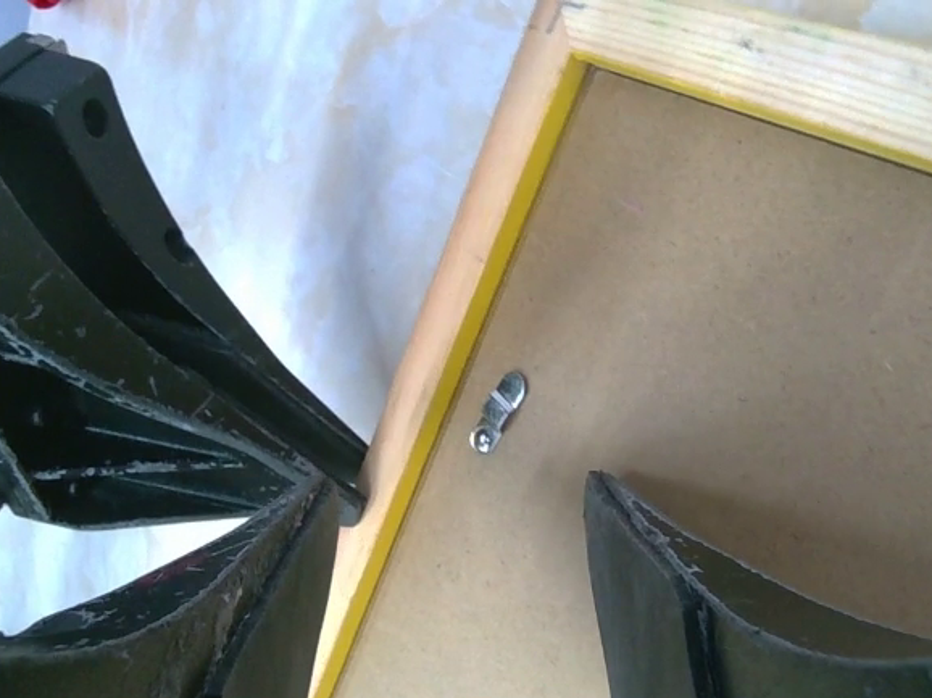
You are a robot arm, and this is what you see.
Operator: My fingers vs the metal clip @ (505, 398): how far apart, left to right?
Robot: 1.1 cm right
Operator: Forward gap along the gripper's pointing direction between gripper tips and the metal clip @ (505, 398)?
Robot: 3.1 cm
